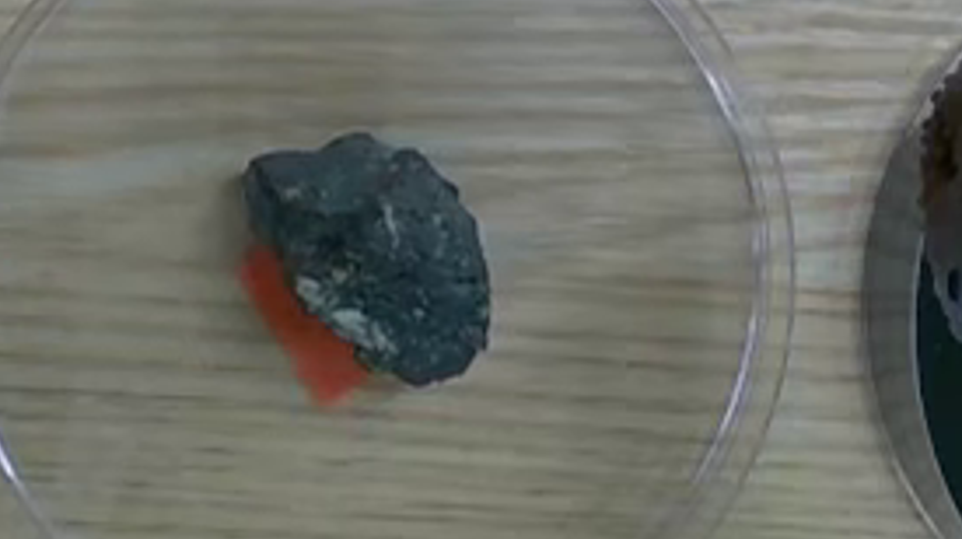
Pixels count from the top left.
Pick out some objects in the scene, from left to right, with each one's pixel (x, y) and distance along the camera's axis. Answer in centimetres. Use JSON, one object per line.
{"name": "orange paper piece", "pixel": [320, 358], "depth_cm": 15.6}
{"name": "dark gray rock", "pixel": [369, 236], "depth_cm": 15.0}

